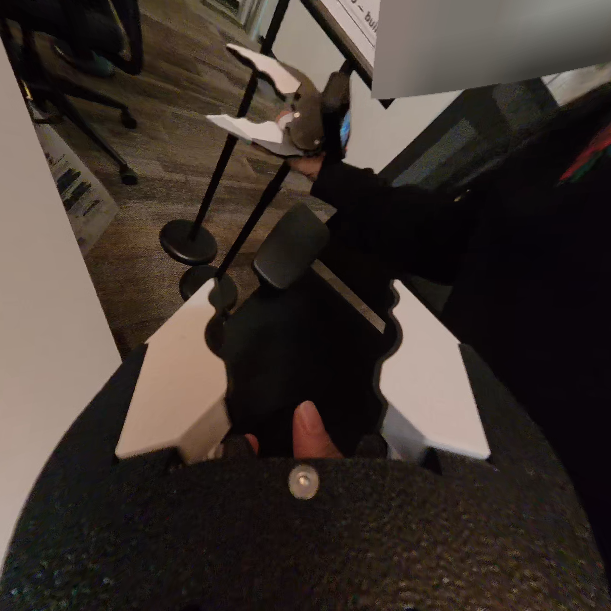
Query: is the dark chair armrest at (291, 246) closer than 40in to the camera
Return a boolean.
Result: True
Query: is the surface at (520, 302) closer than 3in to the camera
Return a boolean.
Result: False
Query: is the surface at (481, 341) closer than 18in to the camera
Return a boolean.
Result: True
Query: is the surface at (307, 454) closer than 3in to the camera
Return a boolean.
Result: False
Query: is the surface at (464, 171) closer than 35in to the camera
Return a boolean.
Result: True
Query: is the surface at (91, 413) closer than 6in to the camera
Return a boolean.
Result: True
